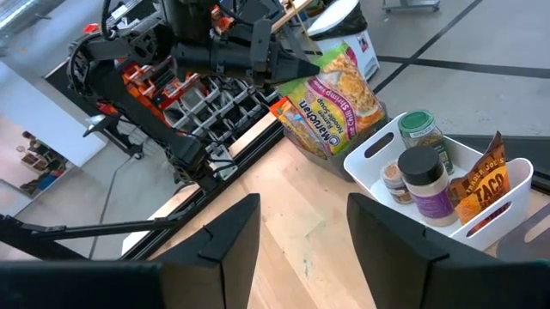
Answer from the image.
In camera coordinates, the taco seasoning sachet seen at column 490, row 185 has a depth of 281 millimetres.
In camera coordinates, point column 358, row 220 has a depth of 95 millimetres.
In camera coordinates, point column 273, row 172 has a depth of 673 millimetres.
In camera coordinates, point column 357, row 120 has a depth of 452 millimetres.
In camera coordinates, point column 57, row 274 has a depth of 35 millimetres.
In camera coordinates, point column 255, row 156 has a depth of 753 millimetres.
